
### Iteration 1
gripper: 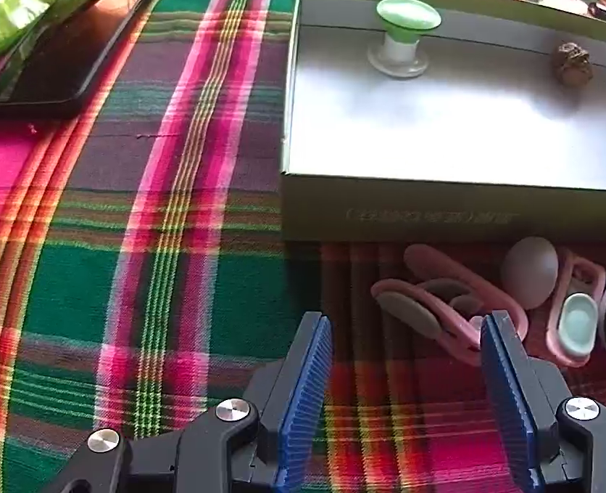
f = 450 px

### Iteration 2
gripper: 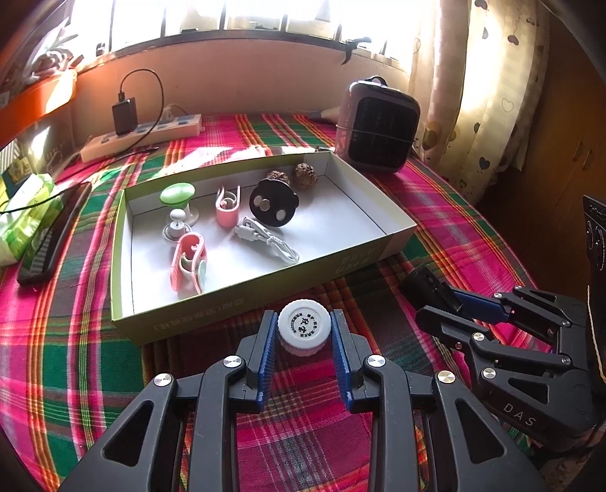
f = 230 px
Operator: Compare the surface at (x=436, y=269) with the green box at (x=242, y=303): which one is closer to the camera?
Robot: It looks like the green box at (x=242, y=303) is nearer.
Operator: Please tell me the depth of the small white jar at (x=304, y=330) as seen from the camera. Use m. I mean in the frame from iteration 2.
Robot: Somewhere near 0.108 meters.
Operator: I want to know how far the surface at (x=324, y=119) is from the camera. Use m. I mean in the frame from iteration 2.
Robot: 0.466 meters or so.
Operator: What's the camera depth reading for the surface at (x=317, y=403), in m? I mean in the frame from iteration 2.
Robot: 0.120 meters from the camera.
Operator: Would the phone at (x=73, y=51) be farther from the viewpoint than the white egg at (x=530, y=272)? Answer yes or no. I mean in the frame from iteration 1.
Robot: yes
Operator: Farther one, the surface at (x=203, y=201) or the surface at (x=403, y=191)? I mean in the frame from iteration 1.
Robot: The surface at (x=203, y=201) is further.
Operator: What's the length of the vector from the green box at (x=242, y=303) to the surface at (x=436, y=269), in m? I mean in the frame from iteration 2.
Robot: Around 0.192 meters.
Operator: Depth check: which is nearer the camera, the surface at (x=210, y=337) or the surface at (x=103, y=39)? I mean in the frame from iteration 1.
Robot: the surface at (x=210, y=337)
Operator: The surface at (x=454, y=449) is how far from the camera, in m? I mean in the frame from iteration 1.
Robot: Around 0.124 meters.
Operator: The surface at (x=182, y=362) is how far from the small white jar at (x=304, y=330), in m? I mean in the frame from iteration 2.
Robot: It's about 0.083 meters.
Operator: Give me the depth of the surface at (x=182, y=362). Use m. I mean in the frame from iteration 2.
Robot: The surface at (x=182, y=362) sits about 0.122 meters away.
